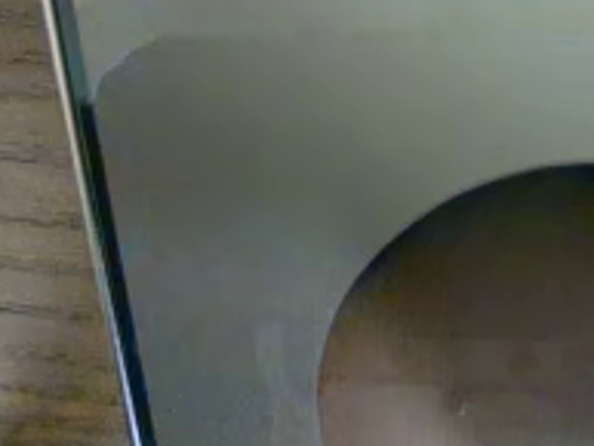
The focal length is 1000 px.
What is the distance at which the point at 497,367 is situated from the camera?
0.260ft

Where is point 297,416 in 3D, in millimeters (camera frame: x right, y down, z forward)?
(0, 16, 85)

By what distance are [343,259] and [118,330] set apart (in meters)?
0.020

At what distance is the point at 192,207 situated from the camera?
79 mm

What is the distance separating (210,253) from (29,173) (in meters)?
0.020

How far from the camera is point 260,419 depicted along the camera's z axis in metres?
0.086

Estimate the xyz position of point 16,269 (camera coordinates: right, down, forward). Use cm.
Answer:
(-2.3, 0.4, 9.6)

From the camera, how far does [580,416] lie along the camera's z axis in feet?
0.260

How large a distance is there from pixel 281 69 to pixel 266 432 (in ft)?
0.103

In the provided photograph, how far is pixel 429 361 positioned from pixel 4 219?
0.039 metres

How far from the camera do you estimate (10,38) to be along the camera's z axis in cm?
8.7

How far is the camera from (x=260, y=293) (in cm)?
8.1

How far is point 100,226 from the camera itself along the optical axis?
0.270 ft

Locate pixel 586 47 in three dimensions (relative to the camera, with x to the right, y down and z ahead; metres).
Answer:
(0.020, -0.012, 0.067)

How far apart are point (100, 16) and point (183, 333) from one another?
0.084 ft

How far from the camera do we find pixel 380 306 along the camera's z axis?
0.079m

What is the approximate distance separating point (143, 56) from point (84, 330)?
3.1 cm

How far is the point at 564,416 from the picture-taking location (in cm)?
8.0
